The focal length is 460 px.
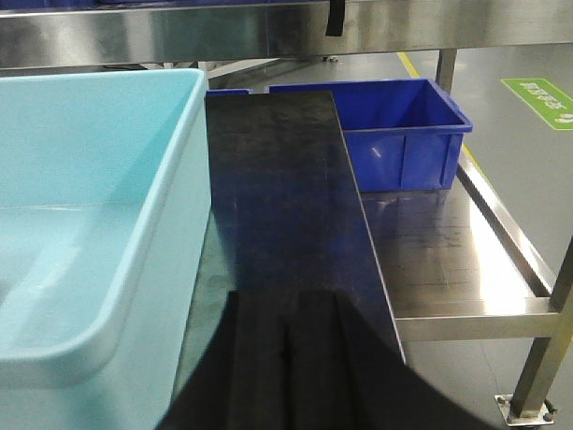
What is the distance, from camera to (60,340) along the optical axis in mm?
257

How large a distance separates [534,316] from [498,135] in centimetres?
171.6

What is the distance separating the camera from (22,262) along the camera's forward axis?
1.017ft

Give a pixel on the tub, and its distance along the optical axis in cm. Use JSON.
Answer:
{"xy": [80, 222], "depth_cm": 34.3}

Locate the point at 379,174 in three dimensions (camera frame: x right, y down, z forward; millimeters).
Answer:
(236, -103, 1164)

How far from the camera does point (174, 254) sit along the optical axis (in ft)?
0.748

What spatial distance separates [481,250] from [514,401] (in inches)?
13.10

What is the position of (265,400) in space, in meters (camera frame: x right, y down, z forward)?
(-0.003, 0.030, 0.076)

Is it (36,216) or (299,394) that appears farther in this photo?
(36,216)

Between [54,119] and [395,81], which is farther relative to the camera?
[395,81]

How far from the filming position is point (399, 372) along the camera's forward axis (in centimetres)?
8.5

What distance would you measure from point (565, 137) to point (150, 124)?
7.775 ft

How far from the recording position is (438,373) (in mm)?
1186

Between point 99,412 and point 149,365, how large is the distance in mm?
36

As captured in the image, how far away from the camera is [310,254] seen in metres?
0.313

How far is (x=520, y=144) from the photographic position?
2195mm

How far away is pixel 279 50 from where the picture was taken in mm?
528

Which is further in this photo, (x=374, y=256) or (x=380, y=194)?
(x=380, y=194)
